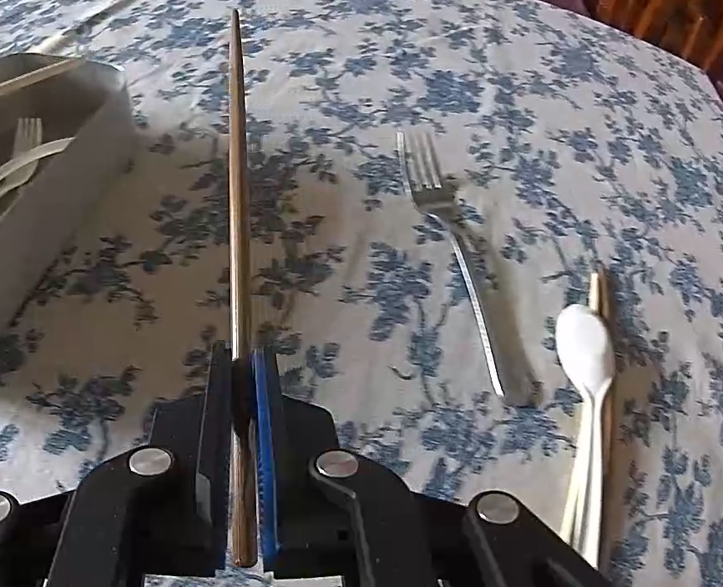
Prompt: In this image, is the desk at (412, 74) over 60 cm away from the camera? Write 1 for yes and 0 for no.
Response: 0

Prompt: Give the pixel coordinates of a shiny steel fork.
Response: (462, 258)

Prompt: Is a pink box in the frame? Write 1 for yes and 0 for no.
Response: 0

Prompt: What distance is point (604, 148) from the camera at? Measure in cm.
Response: 37.8

